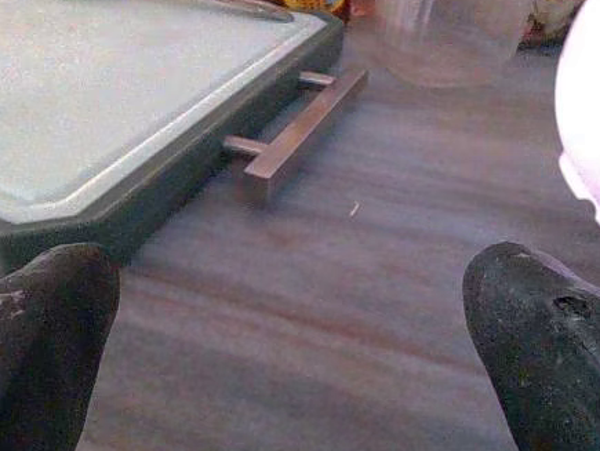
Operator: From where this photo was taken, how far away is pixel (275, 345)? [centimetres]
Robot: ~16.3 centimetres
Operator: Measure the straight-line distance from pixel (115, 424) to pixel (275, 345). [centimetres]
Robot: ~5.0 centimetres
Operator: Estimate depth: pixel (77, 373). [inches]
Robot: ~3.1 inches
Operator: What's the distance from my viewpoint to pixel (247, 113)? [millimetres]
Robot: ~253 millimetres
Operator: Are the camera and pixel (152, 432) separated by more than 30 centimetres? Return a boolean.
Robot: false
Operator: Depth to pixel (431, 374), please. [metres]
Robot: ~0.160 metres
